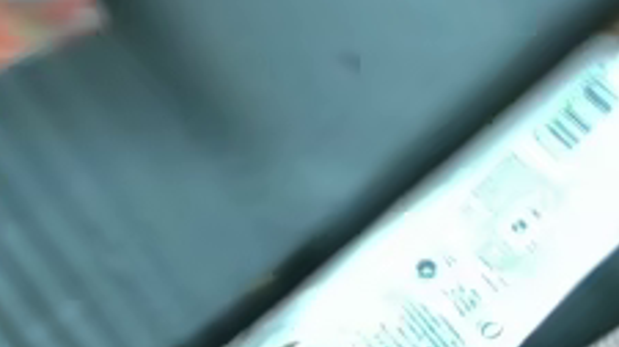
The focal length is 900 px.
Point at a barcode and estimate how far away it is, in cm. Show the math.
Location: (590, 106)
Edges: (550, 145), (610, 85)
Size in pixels = √((610 - 550)² + (145 - 85)²) = 85 px
Actual size ≈ 2.4 cm
Depth = focal length × actual size / size in pixels = 900 × 2.4 / 85 = 25.4 cm
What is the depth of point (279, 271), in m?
0.29
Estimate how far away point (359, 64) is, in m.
0.28
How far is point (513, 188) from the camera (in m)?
0.25
